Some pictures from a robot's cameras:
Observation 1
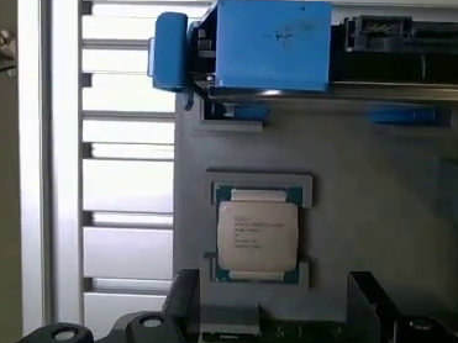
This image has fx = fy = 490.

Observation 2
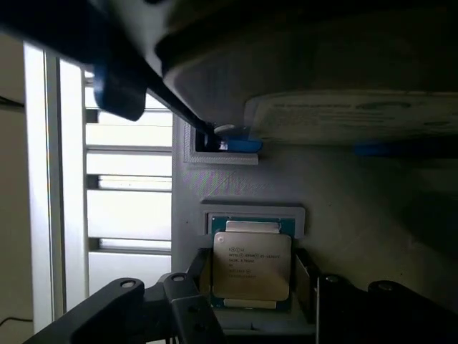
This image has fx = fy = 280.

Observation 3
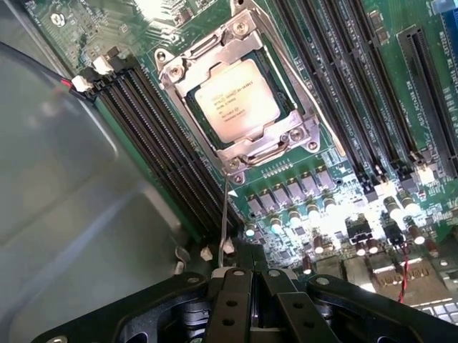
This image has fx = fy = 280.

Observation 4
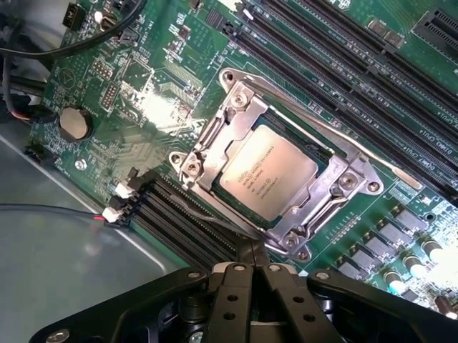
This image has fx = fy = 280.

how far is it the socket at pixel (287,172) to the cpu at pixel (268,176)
1.1 cm
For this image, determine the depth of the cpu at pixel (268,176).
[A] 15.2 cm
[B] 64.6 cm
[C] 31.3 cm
[A] 15.2 cm
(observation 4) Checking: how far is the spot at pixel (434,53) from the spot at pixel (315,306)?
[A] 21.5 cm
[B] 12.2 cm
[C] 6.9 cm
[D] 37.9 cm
[B] 12.2 cm
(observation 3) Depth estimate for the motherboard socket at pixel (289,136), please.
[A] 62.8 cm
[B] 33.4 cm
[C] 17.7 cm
[C] 17.7 cm
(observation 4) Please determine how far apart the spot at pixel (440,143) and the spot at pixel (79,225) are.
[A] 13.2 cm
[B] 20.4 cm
[B] 20.4 cm
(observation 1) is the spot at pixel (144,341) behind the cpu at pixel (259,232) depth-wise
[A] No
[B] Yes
[A] No
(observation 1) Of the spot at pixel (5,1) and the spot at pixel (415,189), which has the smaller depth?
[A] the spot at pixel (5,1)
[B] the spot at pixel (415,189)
[B] the spot at pixel (415,189)
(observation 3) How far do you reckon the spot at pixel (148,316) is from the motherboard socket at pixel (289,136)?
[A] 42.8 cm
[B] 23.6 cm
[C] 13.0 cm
[C] 13.0 cm
